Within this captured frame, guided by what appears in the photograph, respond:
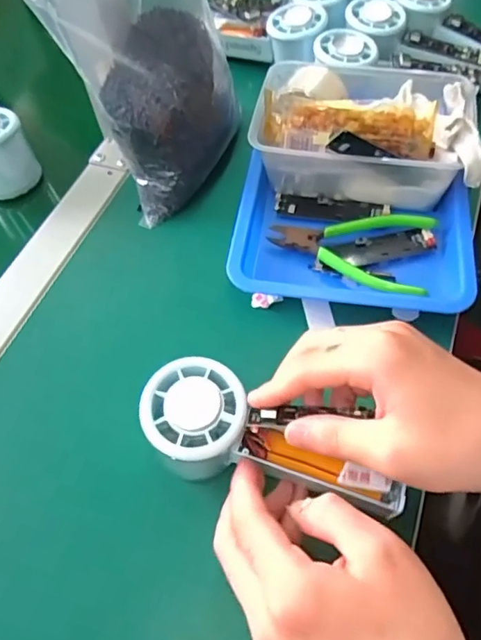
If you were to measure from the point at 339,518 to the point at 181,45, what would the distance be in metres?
0.350

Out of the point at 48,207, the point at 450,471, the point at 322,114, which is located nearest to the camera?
the point at 450,471

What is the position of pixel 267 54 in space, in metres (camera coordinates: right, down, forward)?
(0.027, -0.267, 0.523)

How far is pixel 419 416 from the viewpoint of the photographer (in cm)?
24.6

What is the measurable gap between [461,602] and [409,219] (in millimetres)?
260

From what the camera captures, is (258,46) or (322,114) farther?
(258,46)

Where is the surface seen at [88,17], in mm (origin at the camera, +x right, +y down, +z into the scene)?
(-105, -210, 362)

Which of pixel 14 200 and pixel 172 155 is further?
pixel 14 200

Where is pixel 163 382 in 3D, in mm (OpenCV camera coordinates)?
(-43, 34, 305)

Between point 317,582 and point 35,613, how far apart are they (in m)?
0.183

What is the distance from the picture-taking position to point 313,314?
392mm

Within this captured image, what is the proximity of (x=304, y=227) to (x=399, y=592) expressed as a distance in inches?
10.40

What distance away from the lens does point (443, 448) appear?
245 mm

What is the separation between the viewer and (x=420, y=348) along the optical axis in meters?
0.261

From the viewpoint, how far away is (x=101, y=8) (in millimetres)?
375

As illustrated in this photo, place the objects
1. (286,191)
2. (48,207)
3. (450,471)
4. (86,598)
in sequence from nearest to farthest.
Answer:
(450,471), (86,598), (286,191), (48,207)

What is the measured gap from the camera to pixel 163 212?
0.440 metres

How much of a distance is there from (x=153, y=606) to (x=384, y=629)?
158 mm

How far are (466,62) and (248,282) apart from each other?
0.311 m

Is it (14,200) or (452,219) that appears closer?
(452,219)

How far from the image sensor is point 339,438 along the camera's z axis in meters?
0.268

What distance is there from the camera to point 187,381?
0.306m

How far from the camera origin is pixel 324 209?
434mm
